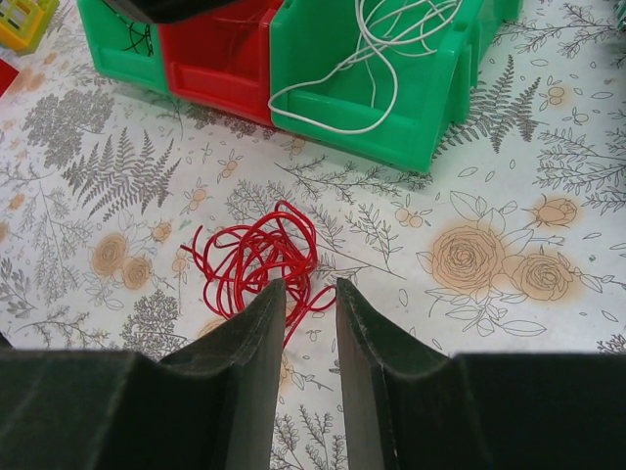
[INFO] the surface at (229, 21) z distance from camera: 0.34 m
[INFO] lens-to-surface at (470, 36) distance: 0.19 m
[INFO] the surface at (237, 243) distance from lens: 0.29 m
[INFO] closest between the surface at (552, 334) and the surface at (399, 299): the surface at (552, 334)
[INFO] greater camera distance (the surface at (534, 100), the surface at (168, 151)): the surface at (168, 151)
